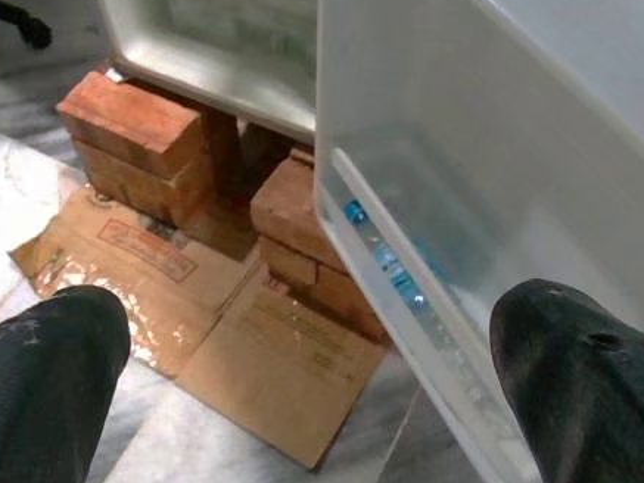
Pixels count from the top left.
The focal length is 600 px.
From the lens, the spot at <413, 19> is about 45.2 cm away.
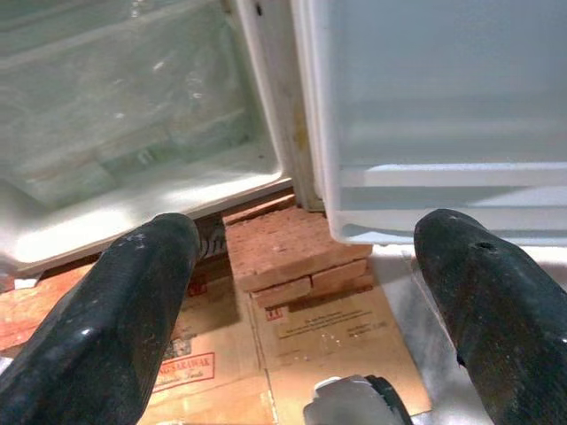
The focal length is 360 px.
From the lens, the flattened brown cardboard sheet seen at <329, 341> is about 63.1 cm away.
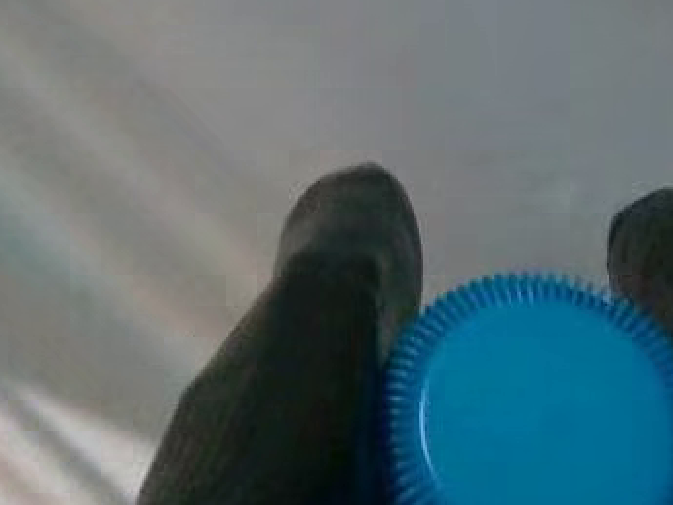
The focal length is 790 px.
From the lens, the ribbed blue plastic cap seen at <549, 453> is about 6.5 cm away.
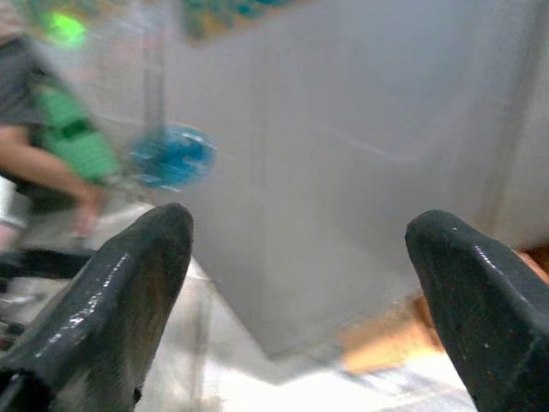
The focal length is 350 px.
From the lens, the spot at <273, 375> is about 87.2 cm away.
